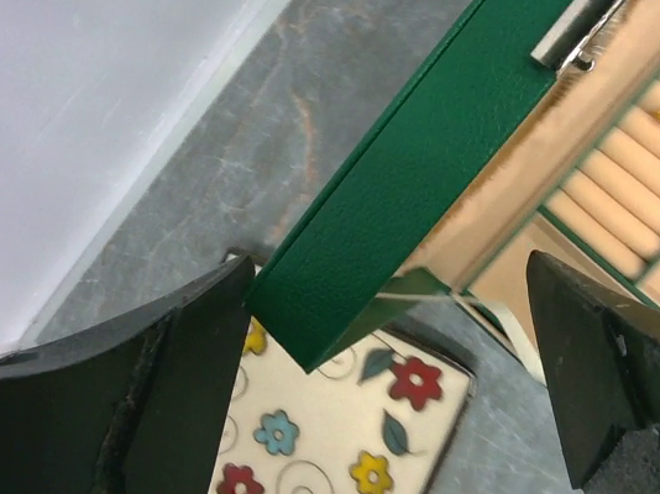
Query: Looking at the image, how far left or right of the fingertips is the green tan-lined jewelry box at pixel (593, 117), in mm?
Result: 111 mm right to line up with the green tan-lined jewelry box.
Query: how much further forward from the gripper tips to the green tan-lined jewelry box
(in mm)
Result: 127 mm.
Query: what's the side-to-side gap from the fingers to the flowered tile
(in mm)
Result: It comes to 27 mm left.
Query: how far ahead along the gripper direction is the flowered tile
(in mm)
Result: 18 mm from the fingertips.
